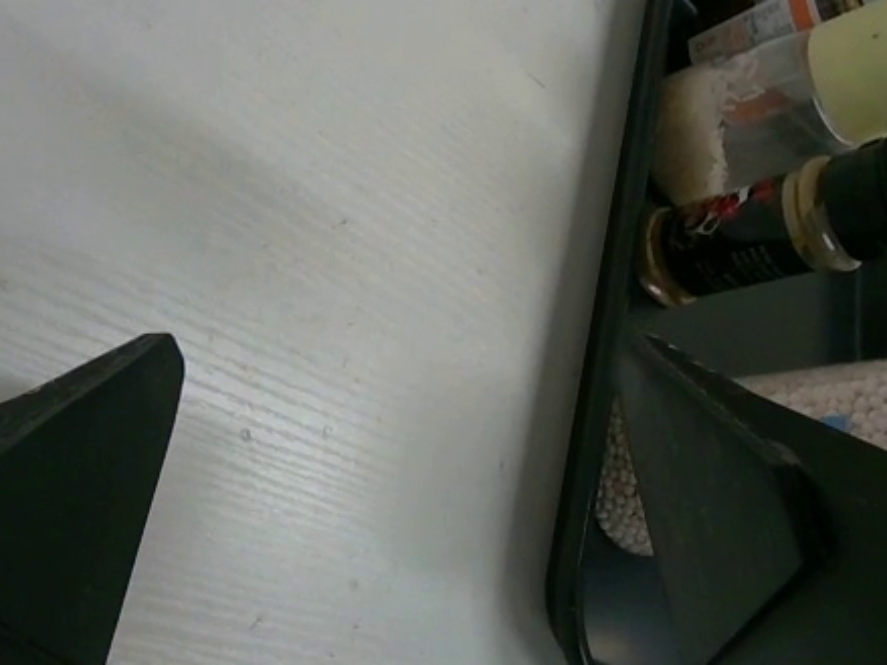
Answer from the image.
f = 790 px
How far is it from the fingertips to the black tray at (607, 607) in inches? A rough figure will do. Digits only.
7
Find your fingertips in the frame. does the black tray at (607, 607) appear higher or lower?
lower
